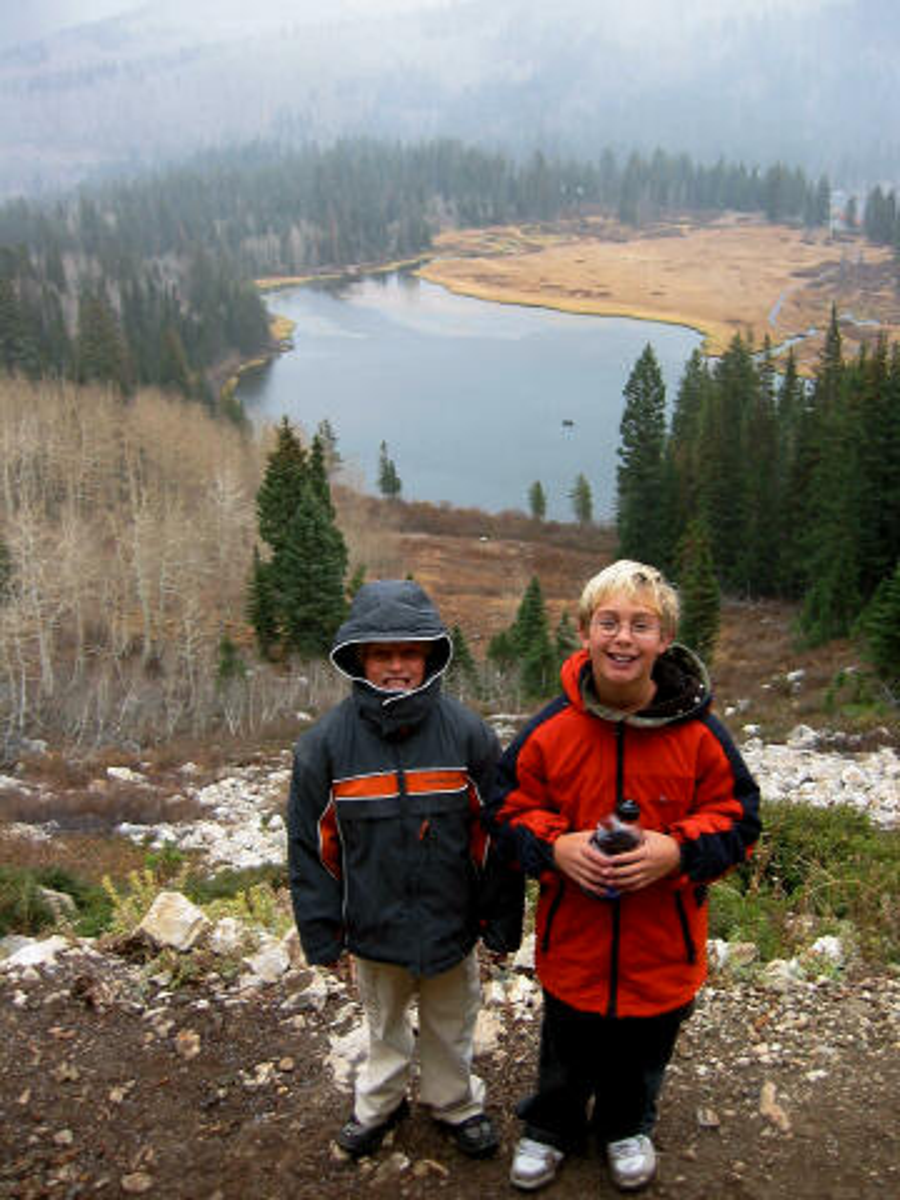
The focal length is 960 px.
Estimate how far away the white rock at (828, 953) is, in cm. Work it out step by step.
Opposite edges: (808, 952), (845, 952)
Physical span ≈ 21.7 cm
Span in the image = 845 − 808 = 37 px
Depth = focal length × physical span ÷ span in the image = 960 × 21.7 ÷ 37 = 563.0 cm
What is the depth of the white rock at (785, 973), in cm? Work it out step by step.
Opposite edges: (760, 977), (804, 977)
Physical span ≈ 24.6 cm
Span in the image = 804 − 760 = 44 px
Depth = focal length × physical span ÷ span in the image = 960 × 24.6 ÷ 44 = 536.7 cm
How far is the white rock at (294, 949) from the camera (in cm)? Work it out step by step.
Opposite edges: (290, 928), (301, 967)
Physical span ≈ 24.0 cm
Span in the image = √((301 − 290)² + (967 − 928)²) = 41 px
Depth = focal length × physical span ÷ span in the image = 960 × 24.0 ÷ 41 = 562.0 cm
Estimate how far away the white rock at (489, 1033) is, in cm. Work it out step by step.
Opposite edges: (489, 1009), (485, 1057)
Physical span ≈ 24.1 cm
Span in the image = √((489 − 485)² + (1057 − 1009)²) = 48 px
Depth = focal length × physical span ÷ span in the image = 960 × 24.1 ÷ 48 = 482.0 cm
